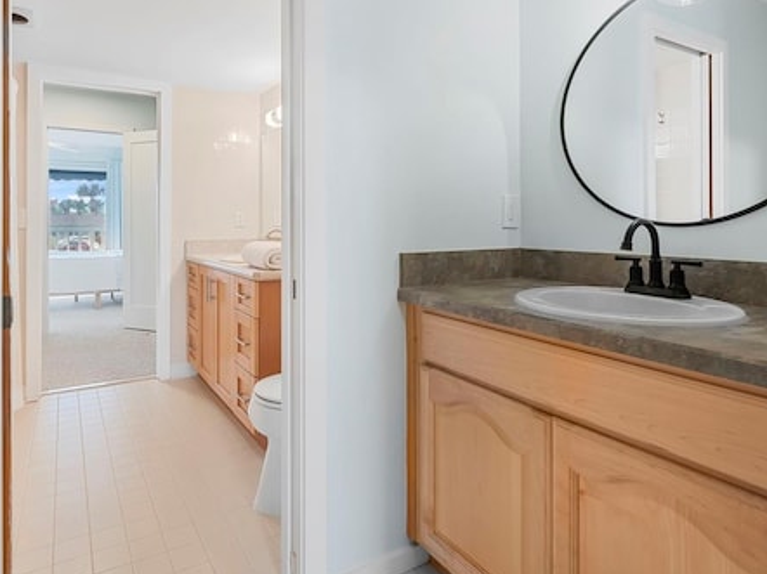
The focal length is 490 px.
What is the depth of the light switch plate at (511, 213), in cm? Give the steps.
Edge pixels: (511, 193), (510, 229)
Real size: about 13.4 cm
Size in pixels = sqrt((511 - 510)^2 + (229 - 193)^2) = 36 px
Depth = focal length * real size / size in pixels = 490 * 13.4 / 36 = 182.4 cm
